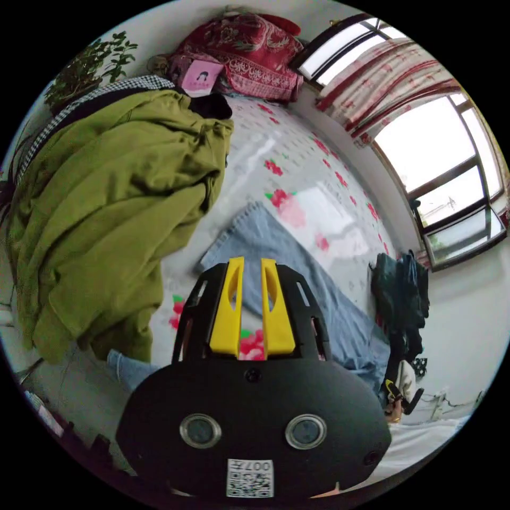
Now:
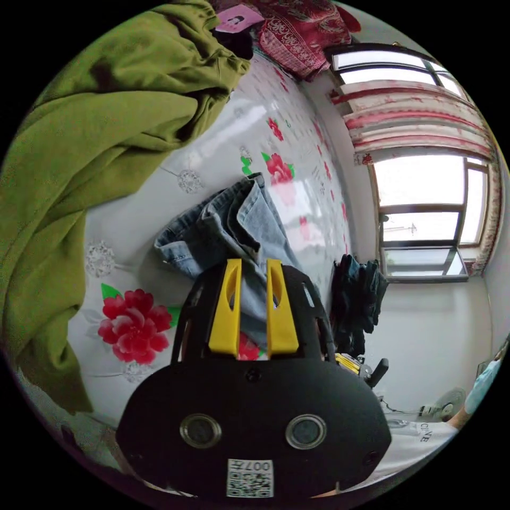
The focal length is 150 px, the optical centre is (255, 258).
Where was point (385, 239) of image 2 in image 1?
[426, 224]
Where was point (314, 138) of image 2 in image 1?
[317, 154]
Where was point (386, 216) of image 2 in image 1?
[417, 200]
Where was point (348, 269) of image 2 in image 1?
[384, 267]
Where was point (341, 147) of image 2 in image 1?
[348, 148]
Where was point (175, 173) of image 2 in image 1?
[206, 230]
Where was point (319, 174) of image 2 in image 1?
[330, 186]
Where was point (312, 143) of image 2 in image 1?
[316, 161]
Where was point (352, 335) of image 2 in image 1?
[406, 335]
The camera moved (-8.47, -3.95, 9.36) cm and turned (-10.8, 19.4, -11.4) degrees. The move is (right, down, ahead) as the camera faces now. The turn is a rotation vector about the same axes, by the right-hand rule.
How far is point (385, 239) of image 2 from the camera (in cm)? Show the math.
In image 1: (426, 224)
Lens distortion: too large to triangulate
Depth ≈ 188.0 cm
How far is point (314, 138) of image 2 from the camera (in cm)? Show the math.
In image 1: (317, 154)
Lens distortion: too large to triangulate
Depth ≈ 81.1 cm
